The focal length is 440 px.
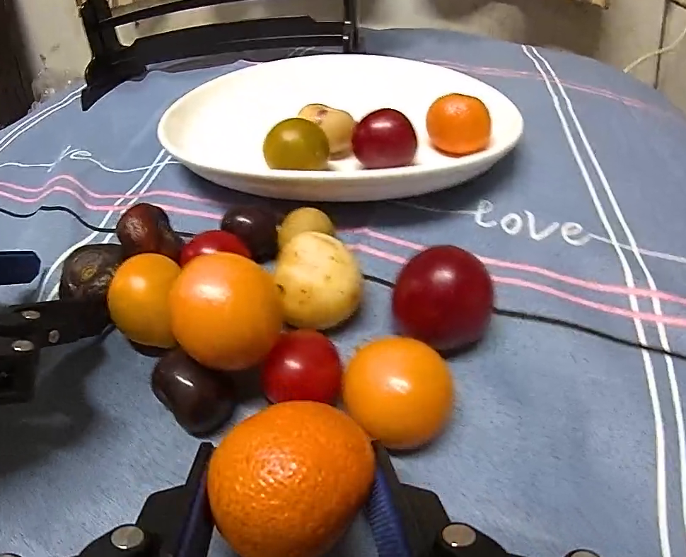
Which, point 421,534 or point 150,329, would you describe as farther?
point 150,329

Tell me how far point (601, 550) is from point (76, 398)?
0.21m

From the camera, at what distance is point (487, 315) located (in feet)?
0.51

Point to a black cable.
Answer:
[655, 350]

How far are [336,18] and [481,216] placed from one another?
101.3cm

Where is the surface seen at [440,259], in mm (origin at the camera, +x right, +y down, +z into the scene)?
(35, -7, 156)

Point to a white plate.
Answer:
(222, 157)

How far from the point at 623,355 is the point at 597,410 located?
3.4 centimetres

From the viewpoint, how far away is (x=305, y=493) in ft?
0.28

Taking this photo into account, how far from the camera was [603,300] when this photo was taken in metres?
0.18

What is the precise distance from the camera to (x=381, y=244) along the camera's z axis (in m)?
0.22

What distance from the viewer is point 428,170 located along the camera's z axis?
20.6 cm

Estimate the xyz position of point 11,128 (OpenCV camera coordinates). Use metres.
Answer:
(-0.429, -0.224, 0.434)

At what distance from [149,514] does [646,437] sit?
17.0cm

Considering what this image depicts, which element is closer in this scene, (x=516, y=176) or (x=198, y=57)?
(x=516, y=176)

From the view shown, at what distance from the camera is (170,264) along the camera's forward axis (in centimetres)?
16.9

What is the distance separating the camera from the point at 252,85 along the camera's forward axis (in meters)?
0.36

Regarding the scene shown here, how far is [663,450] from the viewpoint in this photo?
12.5 cm

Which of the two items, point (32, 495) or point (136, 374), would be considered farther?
point (136, 374)
